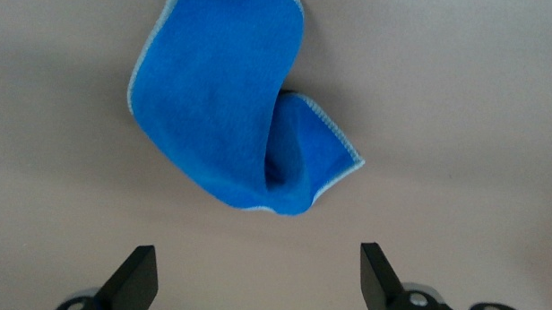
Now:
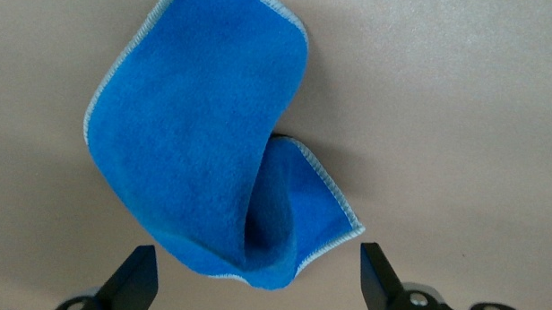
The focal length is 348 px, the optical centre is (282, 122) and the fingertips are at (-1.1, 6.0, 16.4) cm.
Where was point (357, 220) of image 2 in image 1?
[358, 155]
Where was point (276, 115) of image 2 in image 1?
[280, 79]
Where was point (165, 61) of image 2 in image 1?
[186, 40]
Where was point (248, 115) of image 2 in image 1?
[258, 81]
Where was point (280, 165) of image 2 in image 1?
[289, 117]
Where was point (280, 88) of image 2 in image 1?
[282, 56]
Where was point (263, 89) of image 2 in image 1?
[268, 58]
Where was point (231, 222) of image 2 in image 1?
[254, 164]
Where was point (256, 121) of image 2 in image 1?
[265, 86]
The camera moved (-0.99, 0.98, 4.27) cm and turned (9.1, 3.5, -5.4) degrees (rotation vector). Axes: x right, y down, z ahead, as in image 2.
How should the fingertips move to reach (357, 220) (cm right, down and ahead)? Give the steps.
In image 1: (358, 155)
Lens distortion: small
Without the rotation = (358, 155) rotated by (-9.1, -3.5, 5.4) degrees = (332, 218)
Shift in x = 332 - 357 = -25 px
Pixels from centre = 332 - 282 = 50 px
Depth = (focal length × move right - pixels from centre × move ahead) / shift = (348 × (-0.99) - 50 × 4.27) / (-25) = (-344.52 - 213.5) / (-25) = -558.02 / (-25) = 22.3 cm
Right of the camera = (x - centre x) × depth / focal length = (357 - 282) × 22.3 / 348 = 4.8 cm
Down from the camera = (y - centre y) × depth / focal length = (220 - 122) × 22.3 / 348 = 6.3 cm
Offset = (right, down, depth) - fingertips = (4.8, 6.3, 22.3) - (-1.1, 6.0, 16.4) = (5.9, 0.3, 5.9) cm
If I closed now, would that point be between the fingertips? no
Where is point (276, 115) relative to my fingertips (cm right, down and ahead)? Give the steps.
In image 1: (280, 79)
Lens distortion: small
Without the rotation = (280, 79) rotated by (-9.1, -3.5, 5.4) degrees = (260, 133)
Shift in y = 133 - 115 = 18 px
Pixels from centre = 133 - 122 = 11 px
Depth = (focal length × move down - pixels from centre × move ahead) / shift = (348 × 0.98 - 11 × 4.27) / 18 = (341.04 - 46.97) / 18 = 294.07 / 18 = 16.3 cm
Right of the camera = (x - centre x) × depth / focal length = (276 - 282) × 16.3 / 348 = -0.3 cm
Down from the camera = (y - centre y) × depth / focal length = (115 - 122) × 16.3 / 348 = -0.3 cm
Offset = (right, down, depth) - fingertips = (-0.3, -0.3, 16.3) - (-1.1, 6.0, 16.4) = (0.8, -6.3, -0.1) cm
If I closed now, would that point be between the fingertips? no
